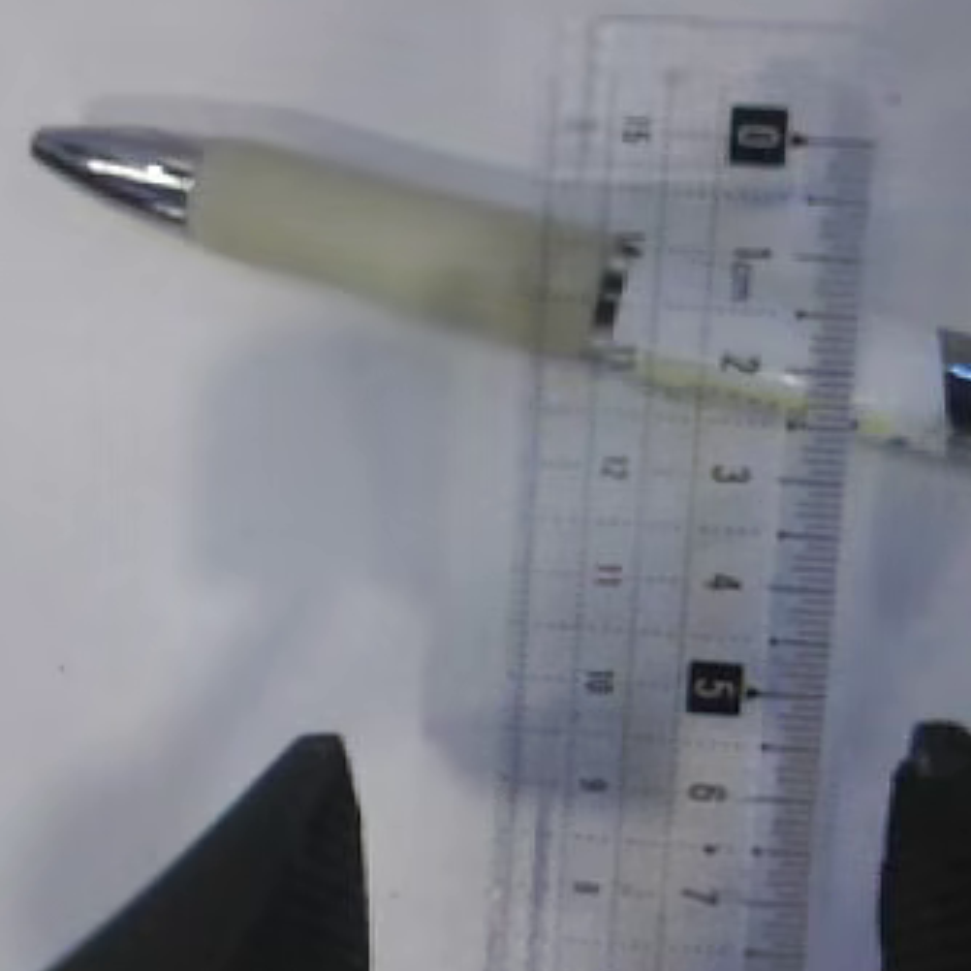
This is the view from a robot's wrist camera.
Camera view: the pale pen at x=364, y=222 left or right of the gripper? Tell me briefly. Left, no doubt.
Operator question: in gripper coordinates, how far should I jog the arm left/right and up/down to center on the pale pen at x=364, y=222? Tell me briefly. Shift 2.2 centimetres to the left and 4.0 centimetres up.
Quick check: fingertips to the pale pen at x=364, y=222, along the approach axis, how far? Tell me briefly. About 3.0 centimetres, forward only.
